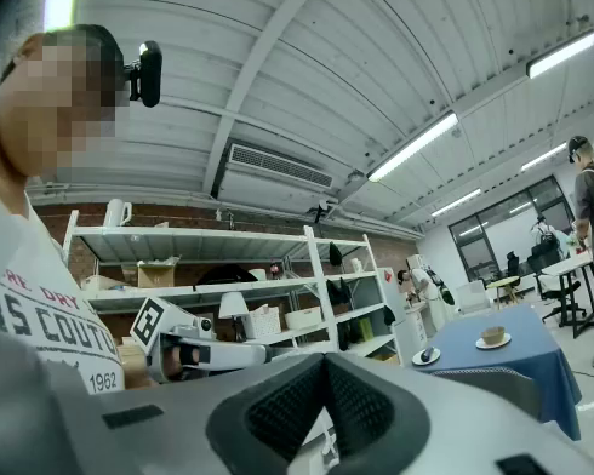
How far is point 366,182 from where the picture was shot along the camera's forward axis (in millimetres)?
2443

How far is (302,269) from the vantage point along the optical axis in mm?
2374

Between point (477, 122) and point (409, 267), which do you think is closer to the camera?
point (477, 122)

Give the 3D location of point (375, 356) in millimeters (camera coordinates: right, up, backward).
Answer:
(1016, -1604, -1987)

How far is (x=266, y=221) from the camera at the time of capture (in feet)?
8.096

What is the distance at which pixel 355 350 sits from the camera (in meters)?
1.659

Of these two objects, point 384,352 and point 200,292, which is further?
point 384,352

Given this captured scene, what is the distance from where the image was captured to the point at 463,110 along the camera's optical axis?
4.273 feet

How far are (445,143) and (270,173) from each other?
251.3cm

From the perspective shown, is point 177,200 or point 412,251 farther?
point 412,251

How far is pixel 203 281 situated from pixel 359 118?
2.107m

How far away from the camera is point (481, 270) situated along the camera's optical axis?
3.465 m

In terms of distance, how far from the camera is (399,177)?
8.998ft

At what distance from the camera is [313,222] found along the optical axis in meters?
2.943

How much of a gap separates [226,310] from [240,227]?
122.6 cm

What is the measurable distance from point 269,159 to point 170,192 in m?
1.128

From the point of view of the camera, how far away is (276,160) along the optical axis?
1840 mm

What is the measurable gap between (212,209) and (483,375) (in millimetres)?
2533

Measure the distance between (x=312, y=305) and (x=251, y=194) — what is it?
151.6 cm

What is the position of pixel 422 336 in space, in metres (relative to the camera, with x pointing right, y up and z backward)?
(2.091, -1.655, -2.349)

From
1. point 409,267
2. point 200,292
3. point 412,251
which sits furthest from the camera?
point 412,251

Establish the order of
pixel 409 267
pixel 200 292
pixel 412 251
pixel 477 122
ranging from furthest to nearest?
pixel 412 251, pixel 409 267, pixel 477 122, pixel 200 292

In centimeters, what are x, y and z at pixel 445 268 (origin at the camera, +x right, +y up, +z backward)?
(434.7, -82.3, -424.8)
